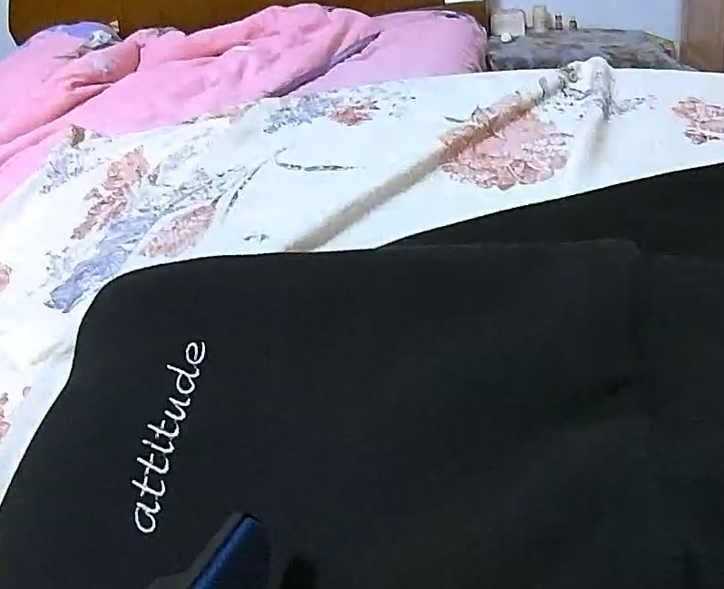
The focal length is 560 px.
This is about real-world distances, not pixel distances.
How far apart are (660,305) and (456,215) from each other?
141mm

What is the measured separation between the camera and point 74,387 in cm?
18.3

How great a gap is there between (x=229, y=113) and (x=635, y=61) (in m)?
1.117

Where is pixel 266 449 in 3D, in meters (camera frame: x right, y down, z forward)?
(-0.027, 0.041, 0.148)

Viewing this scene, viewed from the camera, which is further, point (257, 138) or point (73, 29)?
point (73, 29)

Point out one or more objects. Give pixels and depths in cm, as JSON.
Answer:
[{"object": "pink quilt", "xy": [141, 73], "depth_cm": 120.0}, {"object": "nightstand", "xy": [576, 42], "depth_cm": 138.1}, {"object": "floral bedsheet", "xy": [50, 309], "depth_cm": 32.4}]

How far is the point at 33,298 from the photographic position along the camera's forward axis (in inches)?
13.65

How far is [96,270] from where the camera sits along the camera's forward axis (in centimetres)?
34.8

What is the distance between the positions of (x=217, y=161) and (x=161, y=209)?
0.061 metres

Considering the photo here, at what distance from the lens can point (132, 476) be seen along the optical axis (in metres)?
0.150

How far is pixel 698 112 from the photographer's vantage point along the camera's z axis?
1.097ft

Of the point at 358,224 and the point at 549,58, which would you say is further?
the point at 549,58

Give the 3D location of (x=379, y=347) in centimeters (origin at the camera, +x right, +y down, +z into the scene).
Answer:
(0.5, 1.5, 16.0)

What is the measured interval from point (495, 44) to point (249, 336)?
4.916ft

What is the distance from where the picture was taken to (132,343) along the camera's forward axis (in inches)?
7.44

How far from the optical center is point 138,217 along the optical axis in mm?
398

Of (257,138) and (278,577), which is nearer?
(278,577)

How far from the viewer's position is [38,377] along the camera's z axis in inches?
10.33
